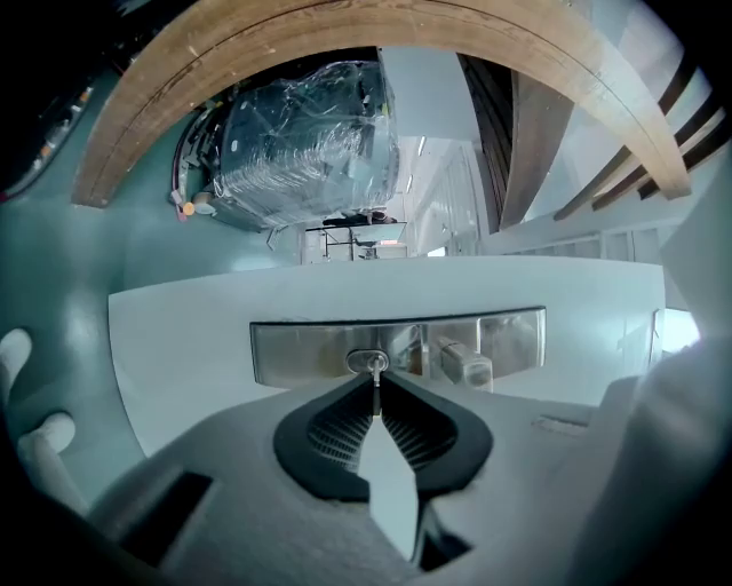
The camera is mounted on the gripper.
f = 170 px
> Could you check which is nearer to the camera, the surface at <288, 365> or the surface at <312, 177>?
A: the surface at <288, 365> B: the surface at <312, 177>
A: the surface at <288, 365>
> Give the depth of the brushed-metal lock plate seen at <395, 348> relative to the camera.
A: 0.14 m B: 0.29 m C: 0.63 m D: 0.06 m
A: 0.14 m
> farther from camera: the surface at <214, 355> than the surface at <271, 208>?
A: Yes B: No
B: No
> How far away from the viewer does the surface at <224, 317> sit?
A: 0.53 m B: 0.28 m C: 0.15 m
C: 0.15 m
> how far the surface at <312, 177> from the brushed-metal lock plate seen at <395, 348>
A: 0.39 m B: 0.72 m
B: 0.72 m
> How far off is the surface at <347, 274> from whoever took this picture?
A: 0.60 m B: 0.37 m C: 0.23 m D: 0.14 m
D: 0.14 m
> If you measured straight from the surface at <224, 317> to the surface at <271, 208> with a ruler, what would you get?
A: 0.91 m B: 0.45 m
A: 0.91 m
